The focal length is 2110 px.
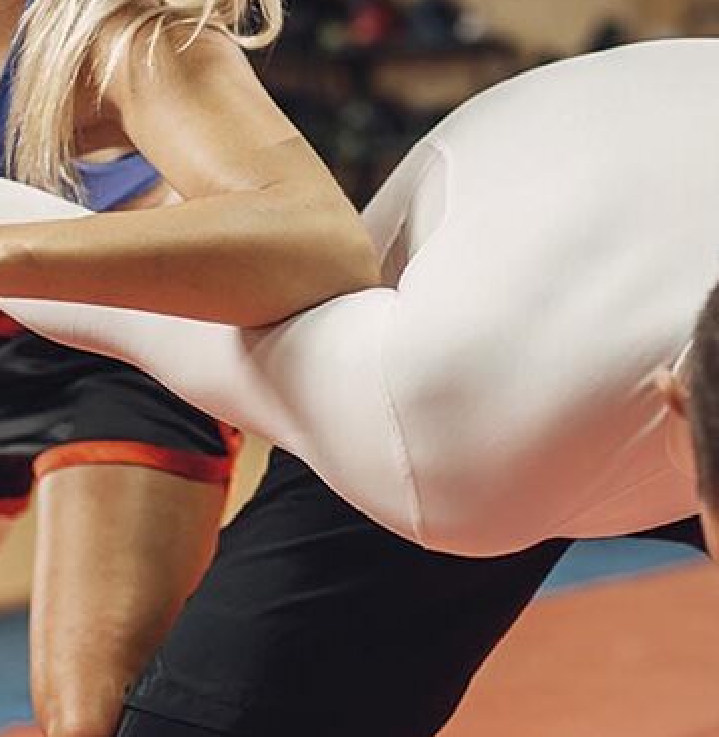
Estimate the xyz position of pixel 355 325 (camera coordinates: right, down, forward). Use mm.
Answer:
(-3, -28, 1365)

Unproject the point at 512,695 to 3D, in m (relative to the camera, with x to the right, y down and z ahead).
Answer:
(0.29, 0.61, 3.95)

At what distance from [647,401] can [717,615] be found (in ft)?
11.9

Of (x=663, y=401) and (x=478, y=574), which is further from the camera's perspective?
(x=478, y=574)

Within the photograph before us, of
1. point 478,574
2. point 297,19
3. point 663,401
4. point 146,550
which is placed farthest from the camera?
point 297,19

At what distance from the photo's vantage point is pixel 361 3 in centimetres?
818

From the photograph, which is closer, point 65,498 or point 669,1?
point 65,498

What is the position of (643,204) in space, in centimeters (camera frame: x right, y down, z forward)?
(18, -10, 131)

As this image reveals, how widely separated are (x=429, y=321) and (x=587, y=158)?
0.15m

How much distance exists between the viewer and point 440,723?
158 centimetres

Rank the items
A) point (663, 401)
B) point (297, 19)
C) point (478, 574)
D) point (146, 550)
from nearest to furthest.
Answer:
point (663, 401), point (478, 574), point (146, 550), point (297, 19)

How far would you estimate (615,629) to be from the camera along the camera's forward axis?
4662 mm

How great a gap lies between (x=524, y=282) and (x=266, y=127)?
0.35m

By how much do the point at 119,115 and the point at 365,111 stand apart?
5922 mm

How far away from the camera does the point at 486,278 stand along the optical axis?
130cm

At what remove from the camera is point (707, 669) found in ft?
13.6

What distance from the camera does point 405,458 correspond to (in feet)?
4.31

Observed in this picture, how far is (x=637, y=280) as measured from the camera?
4.18 ft

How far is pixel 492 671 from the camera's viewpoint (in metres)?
4.19

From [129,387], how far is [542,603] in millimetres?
3269

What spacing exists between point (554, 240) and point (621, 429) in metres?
0.12

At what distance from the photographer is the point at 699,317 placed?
117cm

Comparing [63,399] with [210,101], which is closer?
[210,101]
